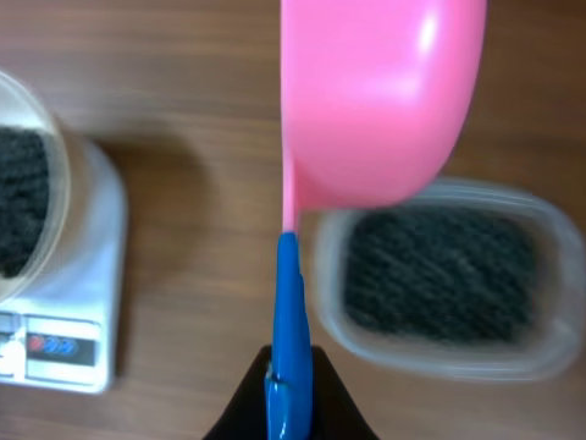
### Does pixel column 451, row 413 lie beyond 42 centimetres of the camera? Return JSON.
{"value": false}

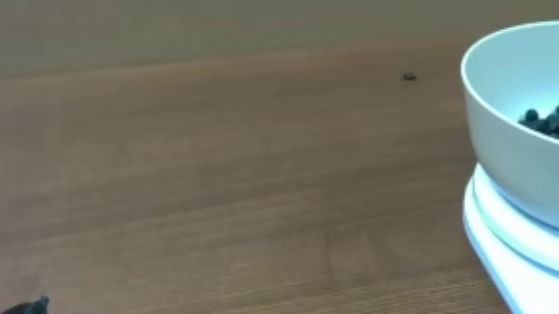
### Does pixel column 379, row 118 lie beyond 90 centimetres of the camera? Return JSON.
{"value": false}

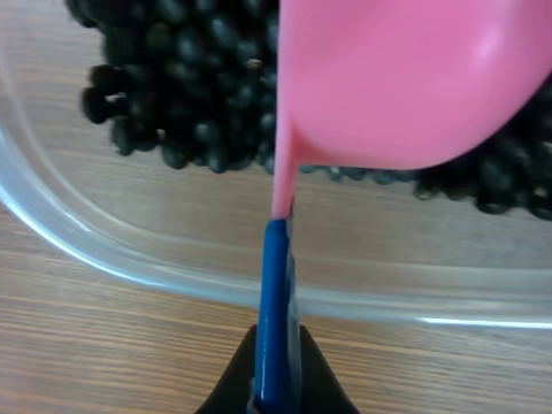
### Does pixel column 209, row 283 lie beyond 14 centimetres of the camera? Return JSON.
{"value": true}

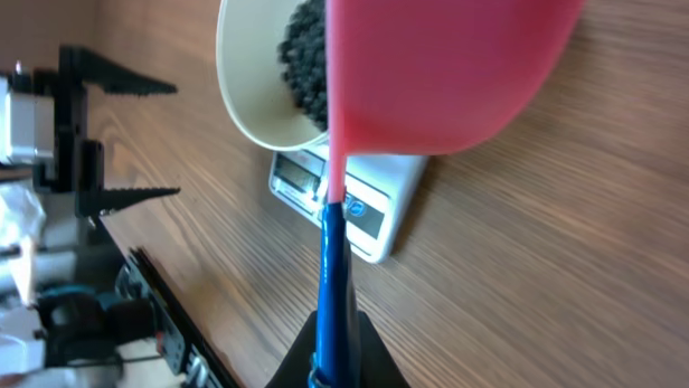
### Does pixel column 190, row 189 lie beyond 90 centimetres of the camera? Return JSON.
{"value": false}

